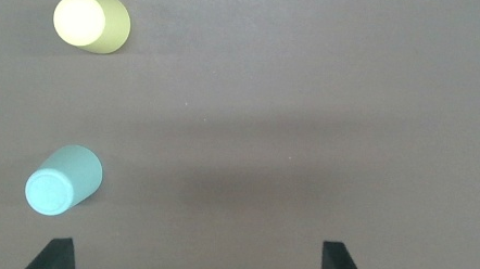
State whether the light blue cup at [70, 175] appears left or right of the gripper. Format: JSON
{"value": "left"}

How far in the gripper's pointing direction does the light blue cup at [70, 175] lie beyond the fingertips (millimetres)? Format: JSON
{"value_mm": 321}

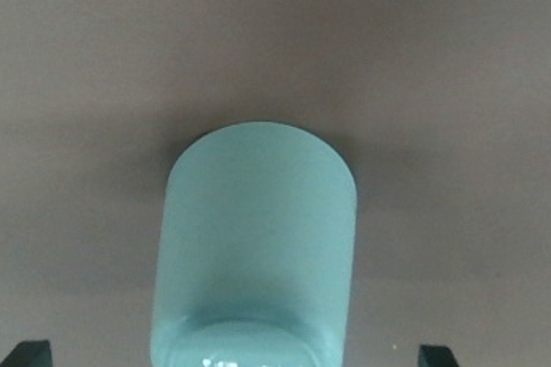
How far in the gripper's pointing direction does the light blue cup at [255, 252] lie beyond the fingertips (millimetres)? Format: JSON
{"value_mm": 19}

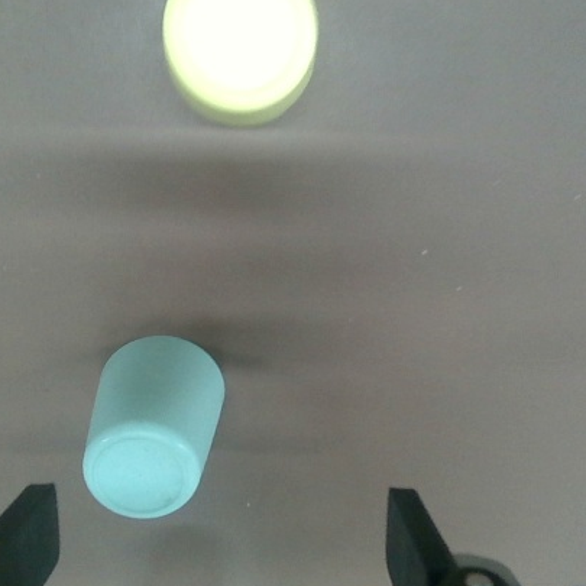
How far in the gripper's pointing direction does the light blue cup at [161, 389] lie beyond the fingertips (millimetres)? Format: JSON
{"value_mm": 125}

